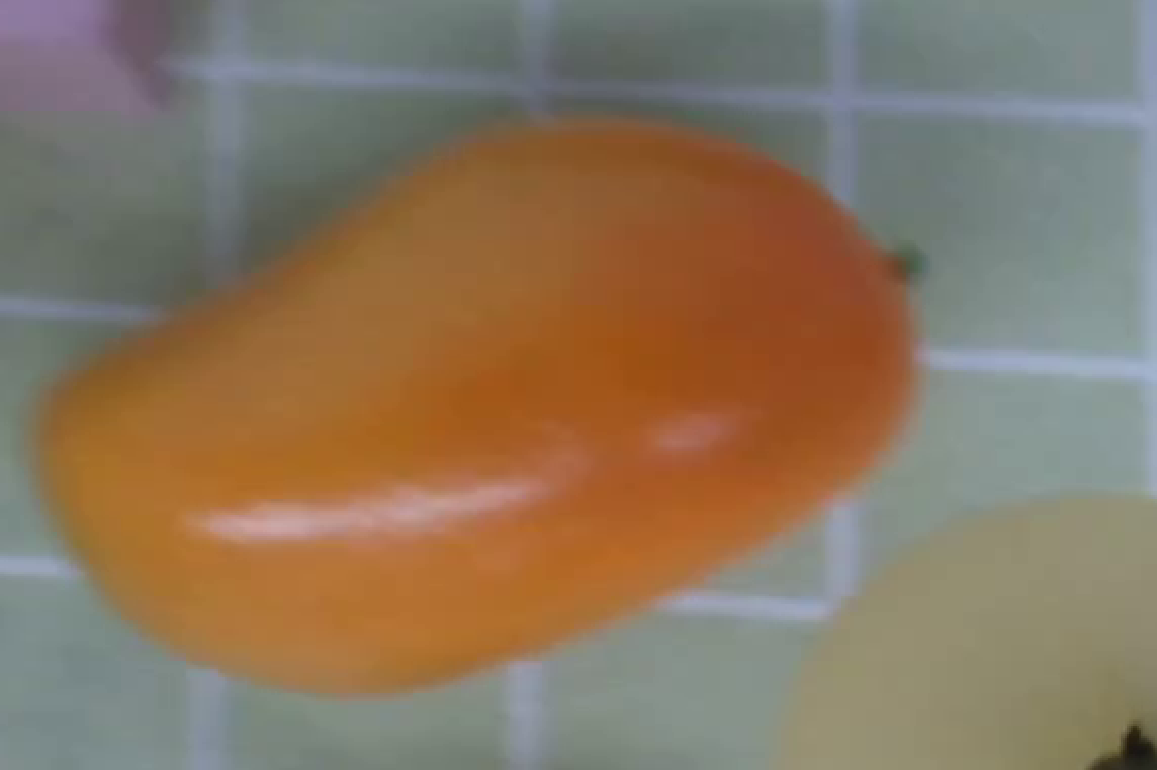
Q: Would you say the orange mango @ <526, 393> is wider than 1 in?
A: yes
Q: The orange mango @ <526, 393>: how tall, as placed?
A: It stands 2.2 in high.
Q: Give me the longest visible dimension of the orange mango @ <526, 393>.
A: 4.3 in, roughly.
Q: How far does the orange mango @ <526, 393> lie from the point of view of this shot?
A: It's roughly 8.9 in from the lens.
